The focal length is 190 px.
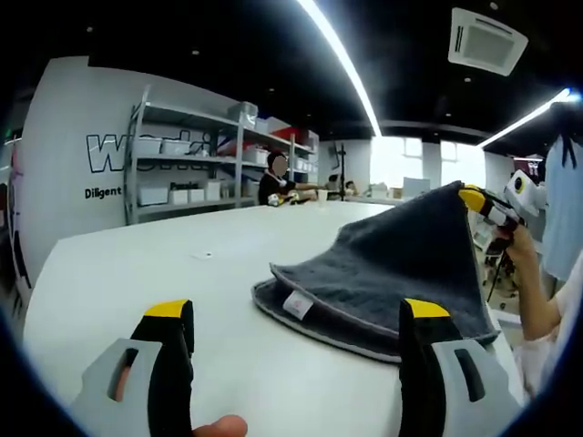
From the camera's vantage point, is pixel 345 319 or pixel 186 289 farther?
pixel 186 289

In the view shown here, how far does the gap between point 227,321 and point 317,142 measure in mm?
5848

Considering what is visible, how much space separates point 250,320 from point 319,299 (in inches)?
3.51

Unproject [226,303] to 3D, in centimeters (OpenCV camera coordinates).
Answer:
(-9.6, 11.9, 24.0)

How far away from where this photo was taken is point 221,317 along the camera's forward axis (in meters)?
0.208

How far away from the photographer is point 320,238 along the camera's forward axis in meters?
0.608

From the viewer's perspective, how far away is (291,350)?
0.165 m

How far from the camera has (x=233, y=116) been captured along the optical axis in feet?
8.668

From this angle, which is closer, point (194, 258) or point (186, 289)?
point (186, 289)

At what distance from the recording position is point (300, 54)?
6.556ft

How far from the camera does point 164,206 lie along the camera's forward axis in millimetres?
1822

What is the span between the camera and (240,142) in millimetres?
2469

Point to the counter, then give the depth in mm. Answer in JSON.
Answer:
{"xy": [137, 264], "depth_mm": 310}

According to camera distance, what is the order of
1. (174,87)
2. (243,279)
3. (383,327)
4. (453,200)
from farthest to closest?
(174,87) > (243,279) > (453,200) > (383,327)

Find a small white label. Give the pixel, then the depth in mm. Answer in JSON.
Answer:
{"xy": [294, 304], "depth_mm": 211}

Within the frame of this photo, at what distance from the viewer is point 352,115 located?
430.8cm

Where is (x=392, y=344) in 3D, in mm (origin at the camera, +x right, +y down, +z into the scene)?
(96, 125, 144)

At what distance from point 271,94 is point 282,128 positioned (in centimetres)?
140.0

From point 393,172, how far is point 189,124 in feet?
18.115

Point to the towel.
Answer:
[392,273]

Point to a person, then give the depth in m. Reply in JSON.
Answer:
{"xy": [273, 182], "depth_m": 2.167}
